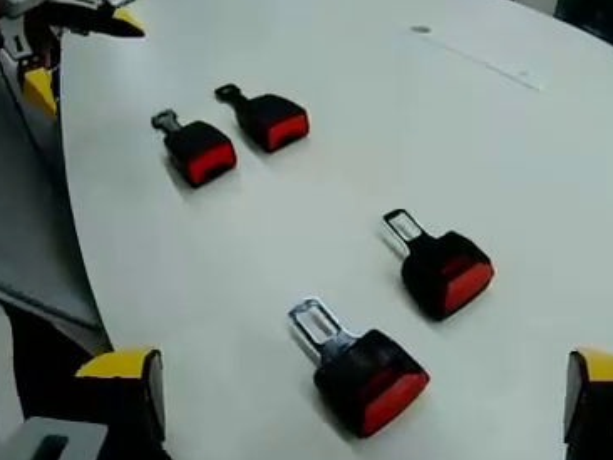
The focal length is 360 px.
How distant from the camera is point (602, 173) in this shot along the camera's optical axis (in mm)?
323

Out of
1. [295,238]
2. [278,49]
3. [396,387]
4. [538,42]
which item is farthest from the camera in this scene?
[538,42]

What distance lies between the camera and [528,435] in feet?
0.537

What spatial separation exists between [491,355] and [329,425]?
0.115 metres

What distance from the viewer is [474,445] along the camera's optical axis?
0.167 meters

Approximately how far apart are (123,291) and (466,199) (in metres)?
0.301

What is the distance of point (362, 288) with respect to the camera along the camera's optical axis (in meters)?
0.245

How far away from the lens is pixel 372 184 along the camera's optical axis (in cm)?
31.4

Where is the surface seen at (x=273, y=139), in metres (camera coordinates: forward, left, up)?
(0.335, 0.032, 0.087)

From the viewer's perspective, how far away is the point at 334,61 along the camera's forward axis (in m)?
0.493

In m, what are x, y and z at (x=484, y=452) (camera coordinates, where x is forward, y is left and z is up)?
(0.163, -0.101, -0.136)

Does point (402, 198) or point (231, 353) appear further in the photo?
point (402, 198)

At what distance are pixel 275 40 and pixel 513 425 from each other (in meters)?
0.606

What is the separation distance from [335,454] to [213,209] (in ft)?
0.704

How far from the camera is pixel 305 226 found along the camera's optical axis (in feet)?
0.934

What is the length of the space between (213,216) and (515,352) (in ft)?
0.844

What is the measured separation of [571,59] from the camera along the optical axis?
581 millimetres

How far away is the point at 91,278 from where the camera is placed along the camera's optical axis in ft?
0.839

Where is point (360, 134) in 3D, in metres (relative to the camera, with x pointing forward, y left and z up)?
(0.367, -0.057, 0.102)

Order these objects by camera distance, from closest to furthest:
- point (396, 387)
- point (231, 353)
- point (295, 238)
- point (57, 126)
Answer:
point (396, 387)
point (231, 353)
point (295, 238)
point (57, 126)

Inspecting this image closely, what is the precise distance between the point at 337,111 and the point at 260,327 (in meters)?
0.273

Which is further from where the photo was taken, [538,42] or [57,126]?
[538,42]

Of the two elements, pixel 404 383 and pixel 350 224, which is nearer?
pixel 404 383
